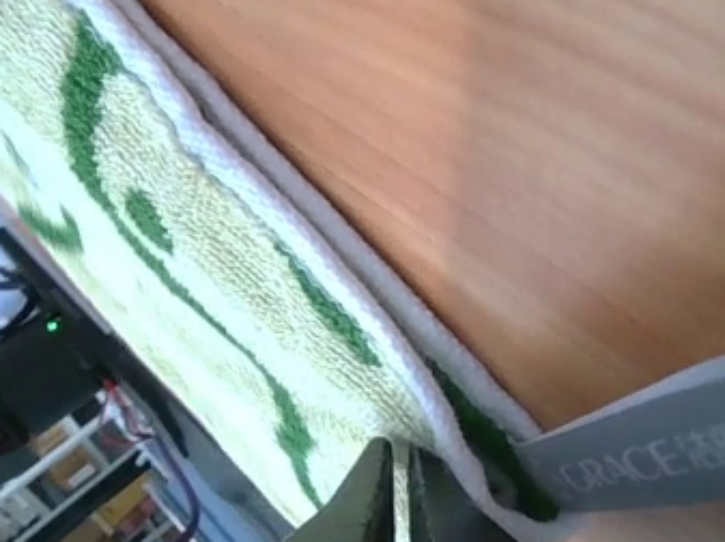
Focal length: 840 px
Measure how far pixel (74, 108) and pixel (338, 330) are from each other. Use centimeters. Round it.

roughly 6 cm

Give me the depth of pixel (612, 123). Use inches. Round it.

Roughly 3 in.

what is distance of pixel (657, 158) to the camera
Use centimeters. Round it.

Somewhere near 6 cm.

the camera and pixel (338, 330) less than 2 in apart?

No

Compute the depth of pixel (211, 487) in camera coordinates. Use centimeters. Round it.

Maybe 52 cm.

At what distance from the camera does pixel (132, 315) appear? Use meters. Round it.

Roughly 0.23 m from the viewpoint.

